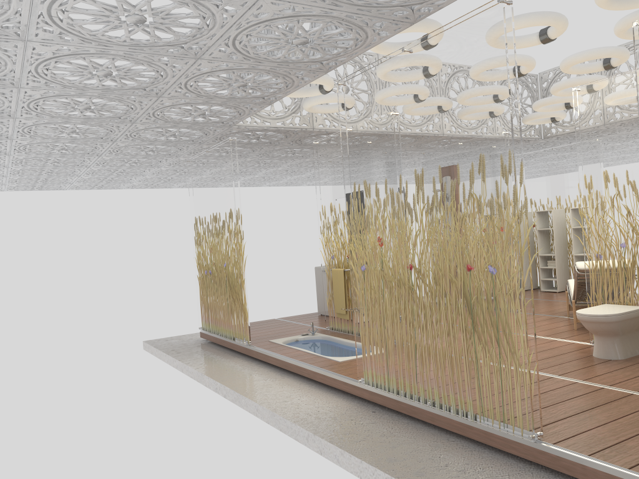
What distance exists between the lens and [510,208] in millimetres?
3246

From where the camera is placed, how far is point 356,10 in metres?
3.74

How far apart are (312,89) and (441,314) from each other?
12.4 ft

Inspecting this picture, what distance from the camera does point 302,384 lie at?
5.51 meters

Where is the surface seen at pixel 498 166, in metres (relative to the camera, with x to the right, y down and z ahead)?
(1.07, -0.44, 3.30)

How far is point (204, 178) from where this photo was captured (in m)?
7.79

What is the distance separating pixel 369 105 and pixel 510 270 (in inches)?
71.4

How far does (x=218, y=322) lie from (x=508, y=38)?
5.62 m

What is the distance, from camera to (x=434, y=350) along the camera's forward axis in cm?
390

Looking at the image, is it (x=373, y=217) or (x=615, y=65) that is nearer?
(x=373, y=217)

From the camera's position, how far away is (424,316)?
3.96m

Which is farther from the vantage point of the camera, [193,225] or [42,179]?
[42,179]

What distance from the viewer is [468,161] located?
11.5 feet

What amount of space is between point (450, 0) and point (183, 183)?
10263mm

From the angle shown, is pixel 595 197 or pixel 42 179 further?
pixel 42 179

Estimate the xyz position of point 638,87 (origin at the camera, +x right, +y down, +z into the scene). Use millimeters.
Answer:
(2186, -1043, 3797)

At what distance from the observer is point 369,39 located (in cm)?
431

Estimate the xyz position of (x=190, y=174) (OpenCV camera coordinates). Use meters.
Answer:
(-1.96, -0.98, 8.36)

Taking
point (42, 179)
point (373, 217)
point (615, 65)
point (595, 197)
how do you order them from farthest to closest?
point (42, 179)
point (615, 65)
point (595, 197)
point (373, 217)

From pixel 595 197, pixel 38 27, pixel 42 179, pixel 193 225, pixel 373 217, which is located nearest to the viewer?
pixel 38 27

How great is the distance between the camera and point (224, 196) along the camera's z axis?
23.6ft

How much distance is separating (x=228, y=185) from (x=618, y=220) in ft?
14.5

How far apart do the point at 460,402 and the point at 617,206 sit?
111 inches
